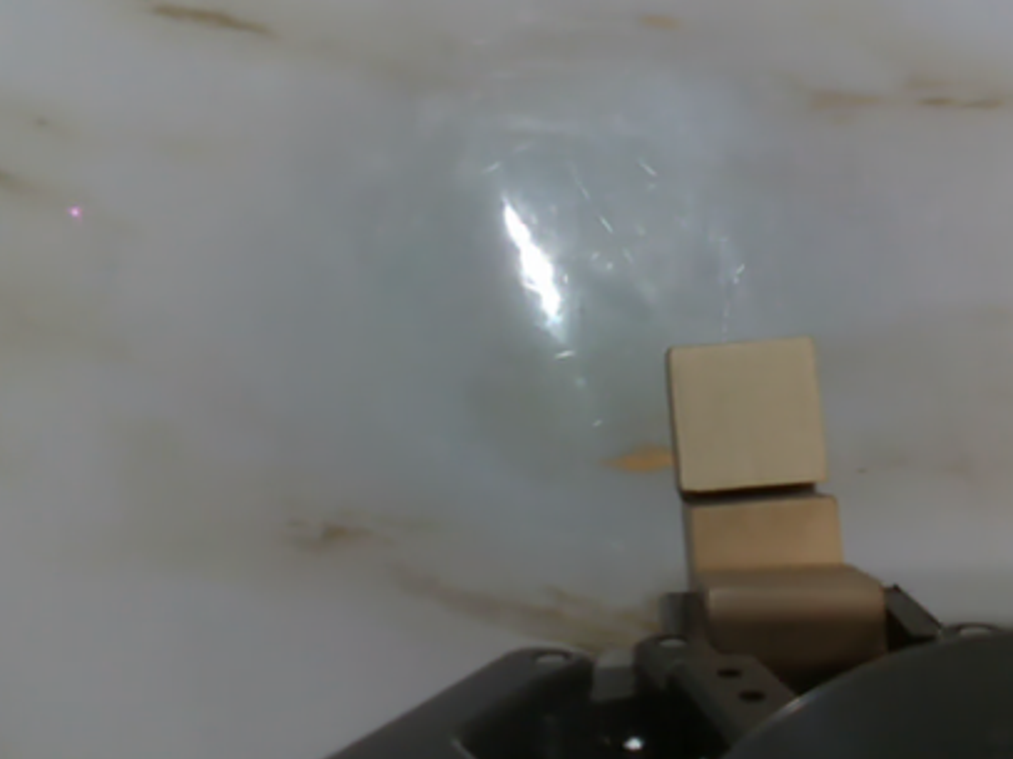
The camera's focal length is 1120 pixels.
The small tan block at (742,386) is approximately 3.0 centimetres in width.
The camera sees the small tan block at (742,386) at a depth of 22.8 centimetres.
